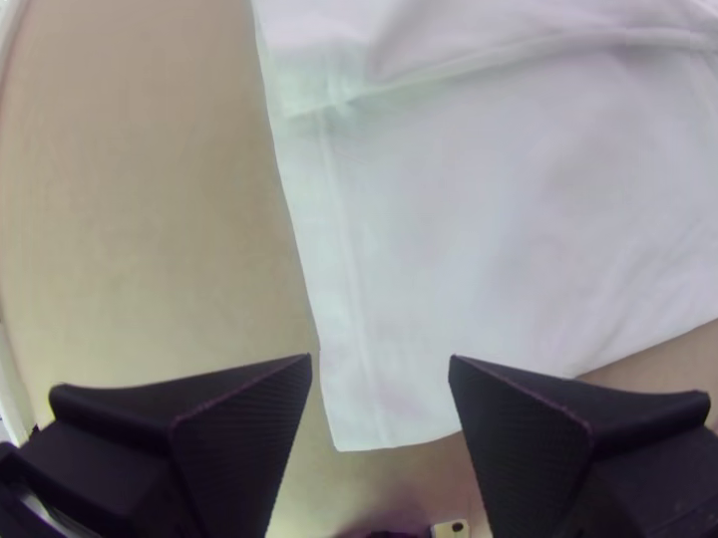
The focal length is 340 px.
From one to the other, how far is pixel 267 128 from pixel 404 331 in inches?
4.51

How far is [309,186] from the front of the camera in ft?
0.491

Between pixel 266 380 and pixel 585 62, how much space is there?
229 millimetres

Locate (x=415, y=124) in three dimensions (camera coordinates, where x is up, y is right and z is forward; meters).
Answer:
(0.067, 0.025, 0.148)

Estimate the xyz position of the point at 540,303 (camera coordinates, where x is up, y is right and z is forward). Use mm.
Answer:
(-18, 94, 160)

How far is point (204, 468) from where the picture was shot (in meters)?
0.047

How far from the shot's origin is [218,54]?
0.457ft

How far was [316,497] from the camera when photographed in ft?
0.553

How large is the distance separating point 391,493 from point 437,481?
0.028 meters

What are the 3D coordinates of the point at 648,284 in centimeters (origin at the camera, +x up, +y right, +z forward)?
(-0.9, 18.5, 16.3)

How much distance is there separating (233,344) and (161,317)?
0.138 ft

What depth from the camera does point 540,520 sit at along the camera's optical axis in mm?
44

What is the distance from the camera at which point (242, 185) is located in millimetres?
148

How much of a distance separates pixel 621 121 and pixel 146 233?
277mm

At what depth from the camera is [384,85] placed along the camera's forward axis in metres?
0.145

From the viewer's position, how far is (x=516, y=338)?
6.37 inches

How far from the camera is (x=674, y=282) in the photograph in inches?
6.47

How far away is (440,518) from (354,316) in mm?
150
